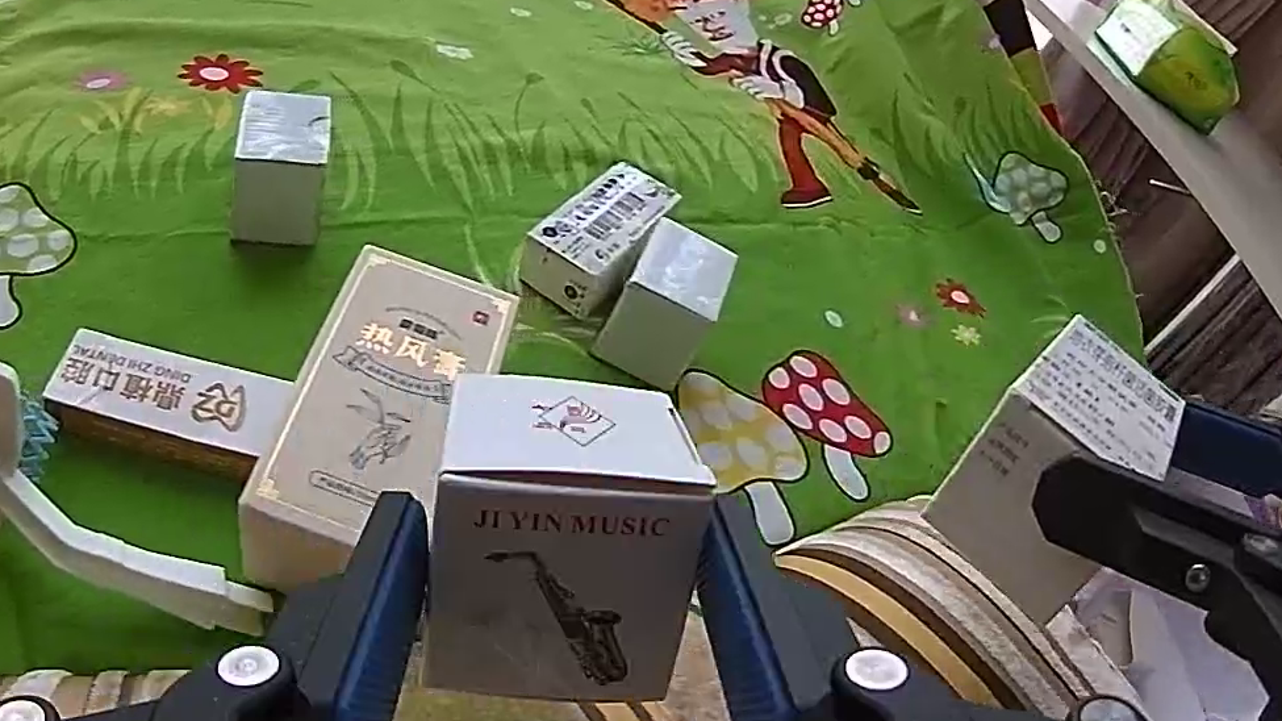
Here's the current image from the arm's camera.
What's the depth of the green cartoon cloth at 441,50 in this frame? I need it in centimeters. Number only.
41.6
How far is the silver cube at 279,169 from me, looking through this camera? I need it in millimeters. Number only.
266
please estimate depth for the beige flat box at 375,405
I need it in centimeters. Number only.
20.5
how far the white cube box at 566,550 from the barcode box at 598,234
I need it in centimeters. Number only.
21.4
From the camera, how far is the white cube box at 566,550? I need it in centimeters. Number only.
10.9
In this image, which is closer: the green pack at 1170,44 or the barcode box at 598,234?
barcode box
